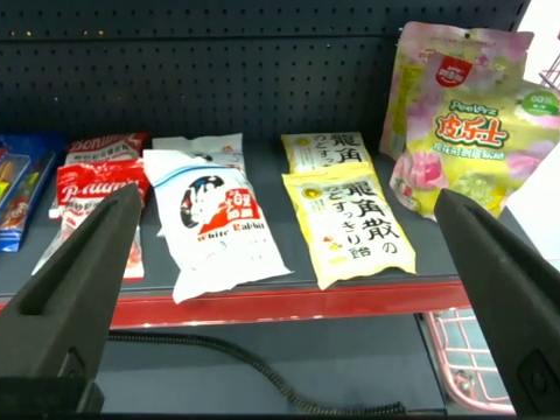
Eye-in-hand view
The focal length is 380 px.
Give the depth of the snack bags near column 215, row 210 relative to the camera.
1. 40 cm
2. 21 cm
=> 1
Point column 337, row 287 nearer to the lens than point column 547, row 344?
1. No
2. Yes
=> 1
How far into the scene is point column 496, row 257, counting from the camera?
1. 20 cm
2. 10 cm
=> 2
Based on this photo, what's the distance between the snack bags near column 215, row 210 and point column 186, row 212?
1. 1 cm
2. 2 cm
3. 3 cm
=> 3
